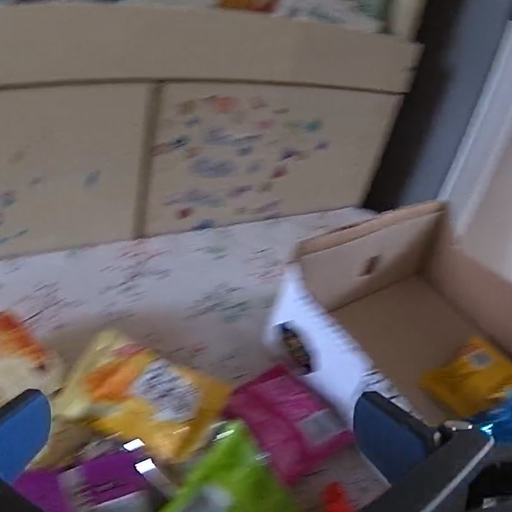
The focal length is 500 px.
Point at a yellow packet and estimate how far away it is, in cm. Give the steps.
Pixel: (132, 395)
Edge pixels: (74, 367), (207, 432)
Apparent span = sqrt((207 - 74)**2 + (432 - 367)**2) = 148 px
True span ~ 8.2 cm
Distance from the camera = focal length * true span / apparent span = 500 * 8.2 / 148 = 27.7 cm
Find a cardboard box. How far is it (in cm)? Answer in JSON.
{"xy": [379, 300], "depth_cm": 41.3}
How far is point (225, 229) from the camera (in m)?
0.486
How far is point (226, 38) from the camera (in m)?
0.360
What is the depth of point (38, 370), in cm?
27.2
